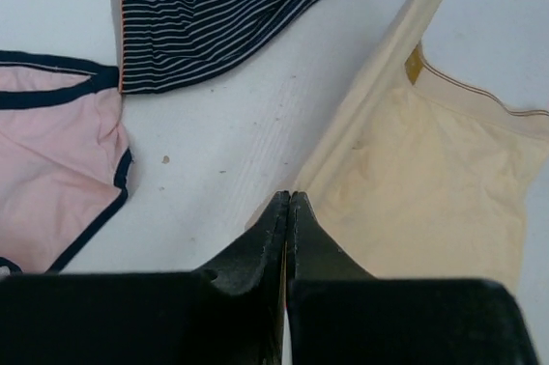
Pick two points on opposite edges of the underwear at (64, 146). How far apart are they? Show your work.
True size ≈ 16.9 cm
Edge pixels: (64, 58), (64, 266)
Apparent size = 266 - 58 = 208 px
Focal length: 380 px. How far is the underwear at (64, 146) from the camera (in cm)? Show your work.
Distance = focal length · true size / apparent size = 380 · 16.9 / 208 = 30.9 cm
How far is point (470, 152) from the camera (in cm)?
35.4
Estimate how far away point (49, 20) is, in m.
0.326
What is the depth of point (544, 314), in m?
0.324
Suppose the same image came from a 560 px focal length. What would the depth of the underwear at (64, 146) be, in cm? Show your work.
Distance = focal length · true size / apparent size = 560 · 16.9 / 208 = 45.5 cm
